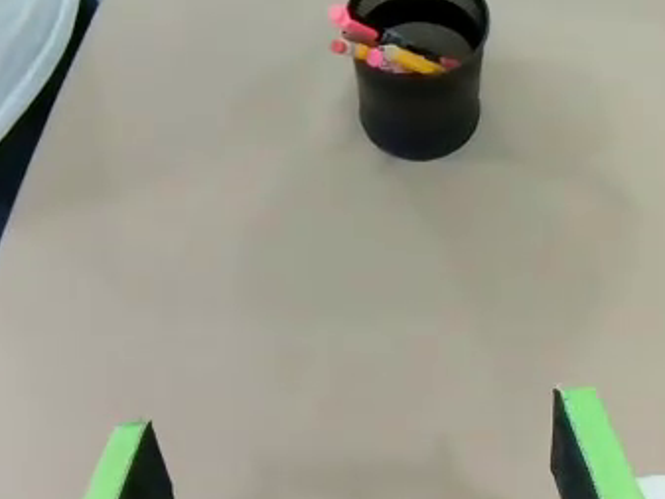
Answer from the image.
Measured from the camera, the point at 115,79 sits behind the point at 28,432 by 3.4 inches.
Measured from the camera, the point at 218,12 sits behind the point at 559,273 by 4.1 inches.
The distance between the lens and the point at 204,275 is 18.1 inches.
From where the picture was taken, the point at 563,283 is about 16.8 inches away.
The real-world distance between the point at 28,432 and the point at 204,275 is approximately 6.3 inches.
